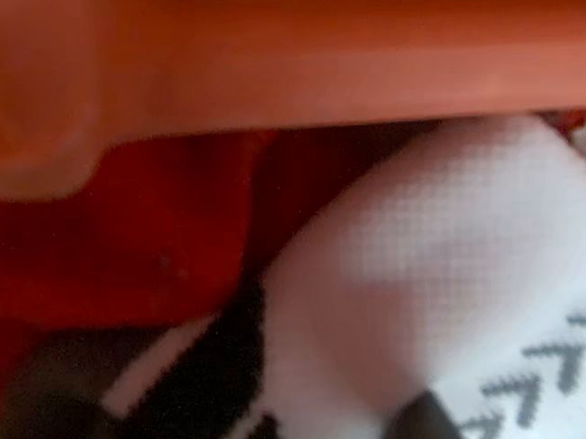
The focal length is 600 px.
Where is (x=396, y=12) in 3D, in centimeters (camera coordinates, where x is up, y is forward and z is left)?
(2.0, 6.1, -1.1)

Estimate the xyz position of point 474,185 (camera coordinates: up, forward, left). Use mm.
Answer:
(5, 81, -24)

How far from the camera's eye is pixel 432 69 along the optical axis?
64 millimetres

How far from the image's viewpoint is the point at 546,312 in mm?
88

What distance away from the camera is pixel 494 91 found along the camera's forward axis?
67mm

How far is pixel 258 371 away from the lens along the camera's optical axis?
8.8cm

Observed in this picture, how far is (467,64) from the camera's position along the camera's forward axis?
6.4cm

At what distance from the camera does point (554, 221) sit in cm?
8.3

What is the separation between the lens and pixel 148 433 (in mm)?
89

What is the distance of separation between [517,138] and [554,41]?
0.053 feet

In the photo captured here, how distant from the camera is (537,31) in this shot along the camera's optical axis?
0.065m

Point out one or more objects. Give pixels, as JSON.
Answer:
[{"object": "white fabric", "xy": [489, 304]}]

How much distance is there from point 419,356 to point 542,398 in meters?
0.021
